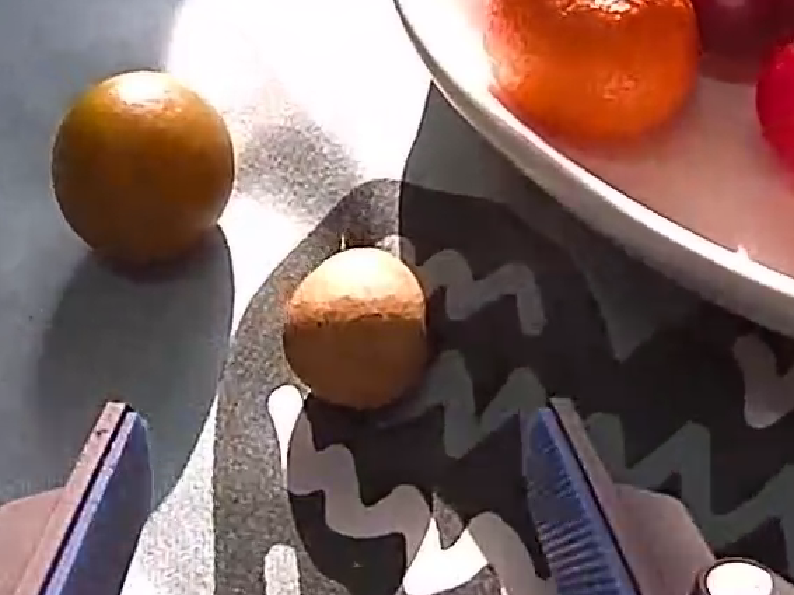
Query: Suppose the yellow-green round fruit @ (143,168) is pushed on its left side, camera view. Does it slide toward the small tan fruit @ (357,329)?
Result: Yes.
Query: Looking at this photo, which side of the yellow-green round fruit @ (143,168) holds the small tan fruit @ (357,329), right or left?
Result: Right.
